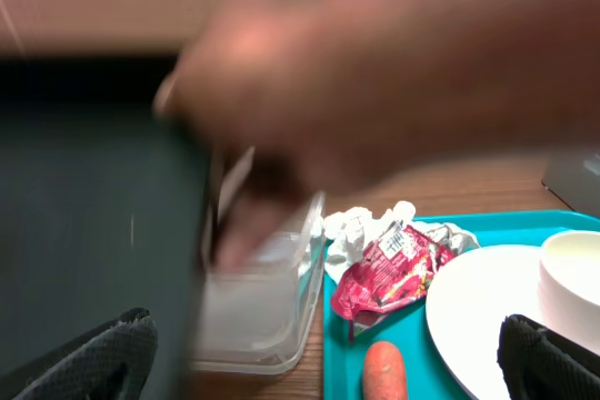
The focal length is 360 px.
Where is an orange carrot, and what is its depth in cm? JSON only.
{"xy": [383, 372], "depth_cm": 23.7}
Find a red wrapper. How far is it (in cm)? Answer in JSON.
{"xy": [389, 272], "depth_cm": 32.2}
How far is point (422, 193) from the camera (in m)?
0.487
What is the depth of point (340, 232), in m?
0.356
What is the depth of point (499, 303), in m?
0.306
